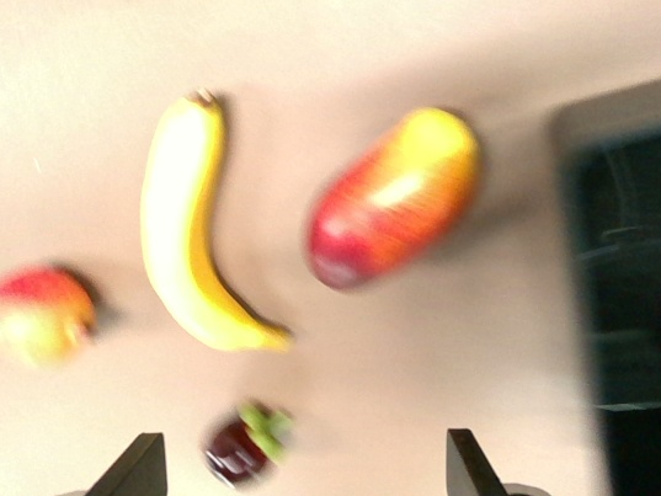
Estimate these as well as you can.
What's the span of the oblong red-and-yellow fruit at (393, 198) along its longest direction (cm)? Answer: 11.6 cm
